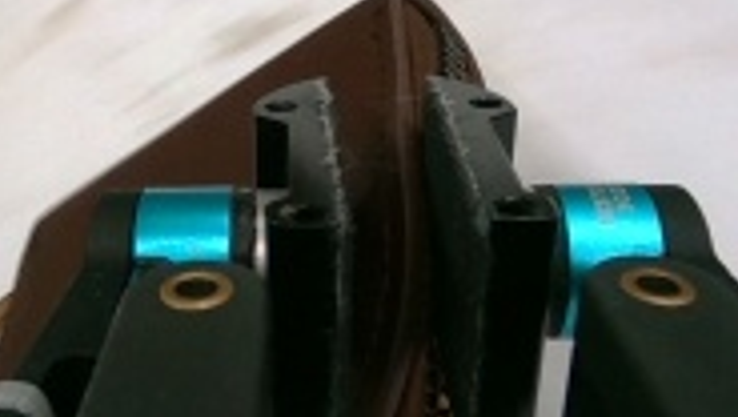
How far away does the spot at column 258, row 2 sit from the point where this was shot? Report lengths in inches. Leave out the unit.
9.0
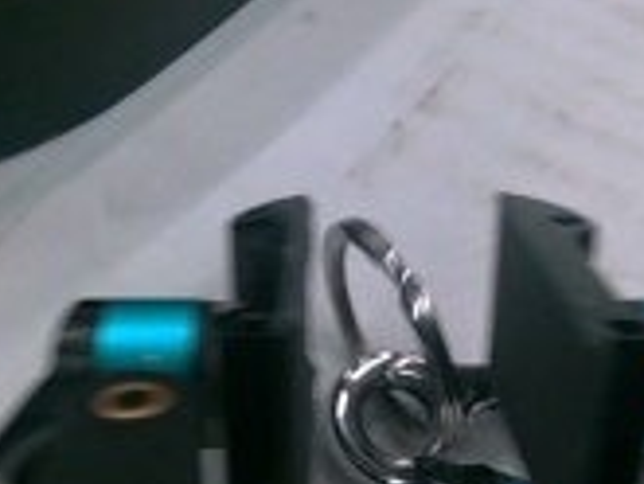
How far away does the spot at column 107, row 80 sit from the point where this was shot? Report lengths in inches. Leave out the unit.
5.3
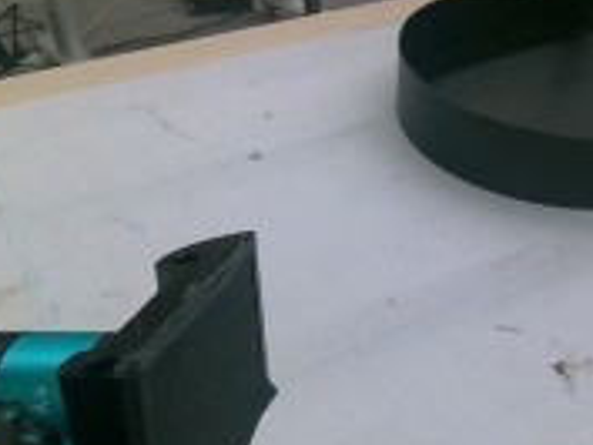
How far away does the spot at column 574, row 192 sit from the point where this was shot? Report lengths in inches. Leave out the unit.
10.1
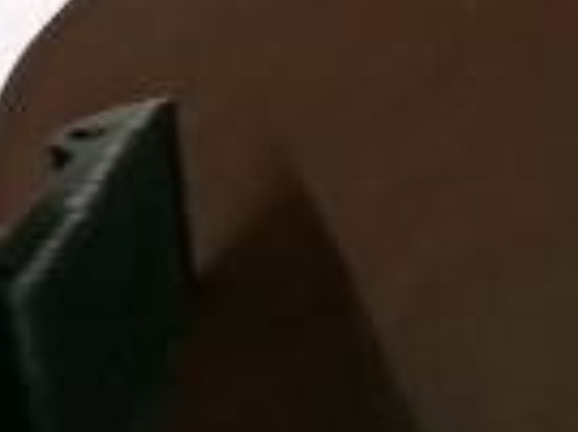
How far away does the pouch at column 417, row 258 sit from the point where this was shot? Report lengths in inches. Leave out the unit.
4.0
